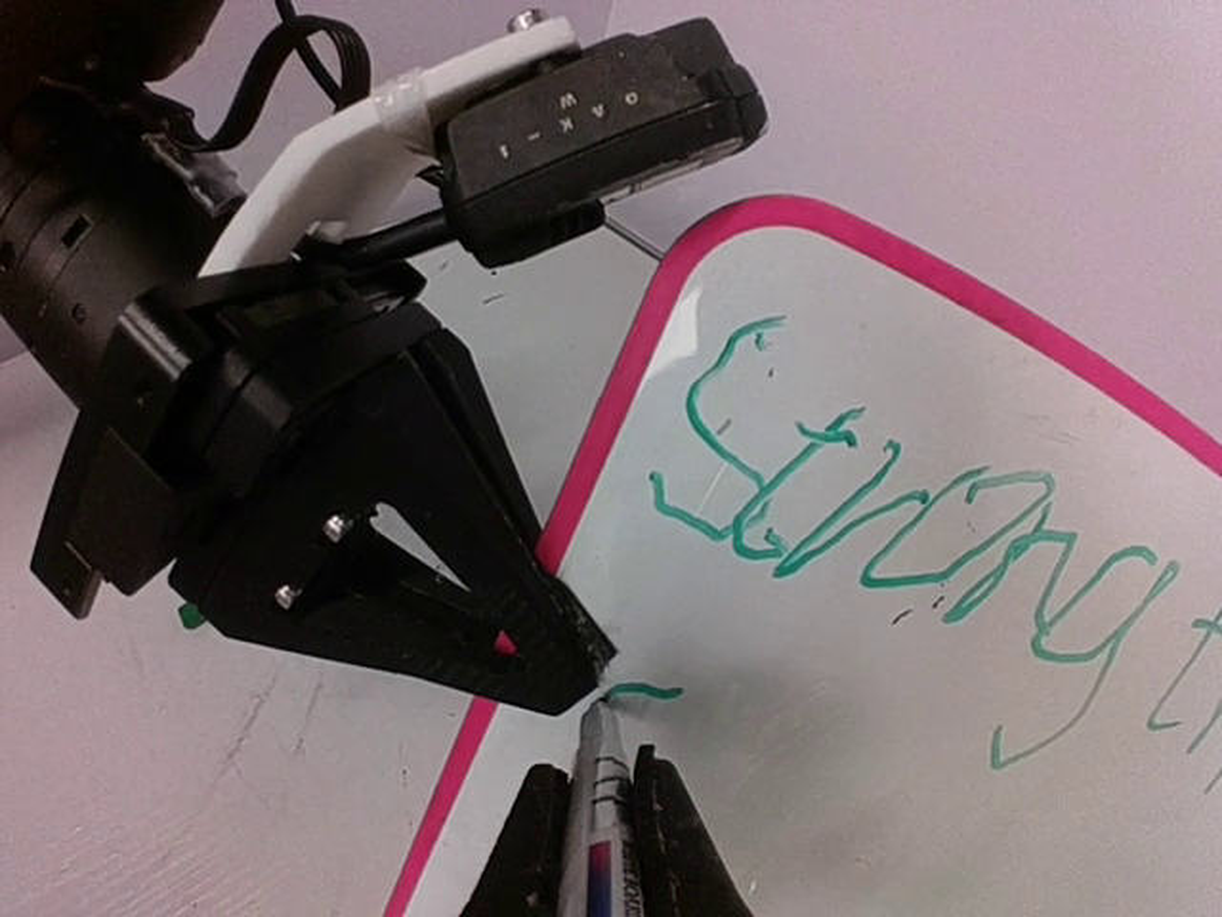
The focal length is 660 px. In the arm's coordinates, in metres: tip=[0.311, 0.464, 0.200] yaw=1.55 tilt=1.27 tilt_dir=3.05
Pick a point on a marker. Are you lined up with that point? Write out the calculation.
Marker: pixel (600, 887)
Where the gripper would land if lowered straight down: (611, 790)
Offset right in the picture ≈ -0.008 m
Offset up in the picture ≈ -0.019 m
Picture right, in the arm's axes = (cos(yaw), sin(yaw)) = (cos(1.55), sin(1.55)) = (0.021, 1.000)
Picture up, in the arm's axes = (-sin(yaw), cos(yaw)) = (-1.000, 0.021)
Move = offset right × picture right + offset up × picture up = -0.008 × (0.021, 1.000) + (-0.019) × (-1.000, 0.021) = (0.019, -0.008) m
Goal = tip + move = (0.311, 0.464) + (0.019, -0.008) = (0.330, 0.456) m
Distance to move = √(0.019² + (-0.008)²) = 0.021 m
Lined up (within 0.02 m)? 0.021 ≥ 0.02, so no
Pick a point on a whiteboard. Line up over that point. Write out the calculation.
Whiteboard: pixel (867, 511)
Where the gripper would land if lowered straight down: (611, 790)
Offset right in the picture ≈ 0.046 m
Offset up in the picture ≈ 0.048 m
Picture right, in the arm's axes = (cos(yaw), sin(yaw)) = (cos(1.55), sin(1.55)) = (0.021, 1.000)
Picture up, in the arm's axes = (-sin(yaw), cos(yaw)) = (-1.000, 0.021)
Move = offset right × picture right + offset up × picture up = 0.046 × (0.021, 1.000) + 0.048 × (-1.000, 0.021) = (-0.047, 0.047) m
Goal = tip + move = (0.311, 0.464) + (-0.047, 0.047) = (0.264, 0.511) m
Distance to move = √((-0.047)² + 0.047²) = 0.066 m
Lined up before the move (within 0.02 m)? 0.066 ≥ 0.02, so no
